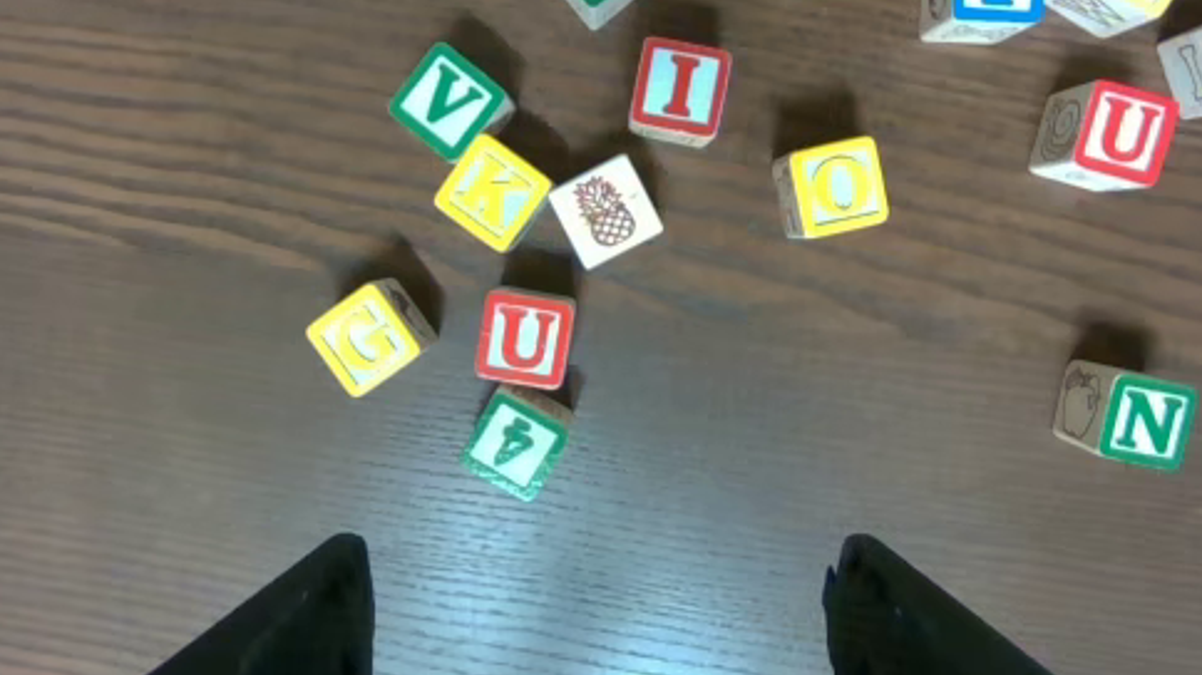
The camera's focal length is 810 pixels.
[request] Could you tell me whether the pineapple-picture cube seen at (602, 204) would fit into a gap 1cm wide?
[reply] nope
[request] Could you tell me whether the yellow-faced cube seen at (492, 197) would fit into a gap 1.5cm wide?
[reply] nope
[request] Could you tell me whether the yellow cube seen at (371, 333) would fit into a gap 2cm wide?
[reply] nope
